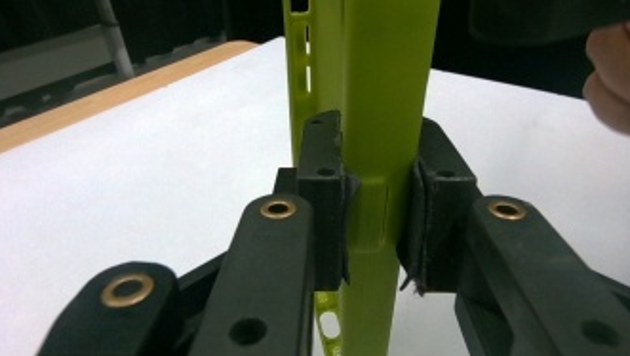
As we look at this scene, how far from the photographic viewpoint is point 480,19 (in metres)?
0.07

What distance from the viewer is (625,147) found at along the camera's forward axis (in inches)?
13.01

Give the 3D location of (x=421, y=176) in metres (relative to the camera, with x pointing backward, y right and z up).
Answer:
(-0.084, 0.022, 0.000)

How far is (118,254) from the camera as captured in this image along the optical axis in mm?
269

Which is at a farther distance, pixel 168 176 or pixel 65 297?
pixel 168 176

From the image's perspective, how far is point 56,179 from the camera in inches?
13.30

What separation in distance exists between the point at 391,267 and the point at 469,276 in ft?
0.07

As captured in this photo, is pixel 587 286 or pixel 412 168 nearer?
pixel 587 286

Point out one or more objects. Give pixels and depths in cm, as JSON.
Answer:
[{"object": "case", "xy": [364, 50], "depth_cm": 6.9}]

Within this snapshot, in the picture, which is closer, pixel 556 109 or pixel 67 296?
pixel 67 296

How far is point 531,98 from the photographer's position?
1.333ft

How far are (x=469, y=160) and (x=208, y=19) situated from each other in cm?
248.8

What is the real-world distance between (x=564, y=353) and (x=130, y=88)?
55.8 centimetres

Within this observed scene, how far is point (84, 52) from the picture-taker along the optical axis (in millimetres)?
1662

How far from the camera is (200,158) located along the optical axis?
1.152 ft

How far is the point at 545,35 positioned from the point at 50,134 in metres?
0.44

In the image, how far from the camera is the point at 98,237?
0.28m

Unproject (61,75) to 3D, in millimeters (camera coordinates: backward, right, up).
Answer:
(-1643, -983, 402)
